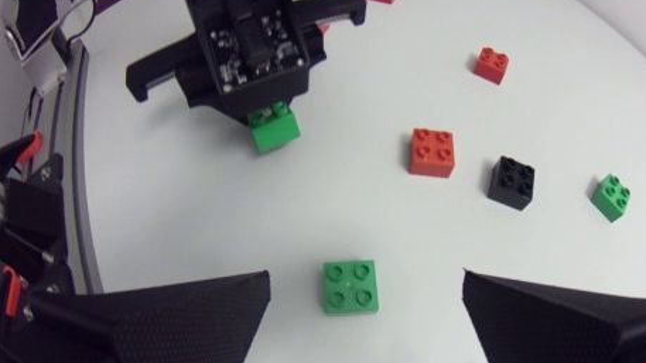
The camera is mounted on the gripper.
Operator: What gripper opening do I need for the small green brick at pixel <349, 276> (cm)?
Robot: roughly 3.0 cm
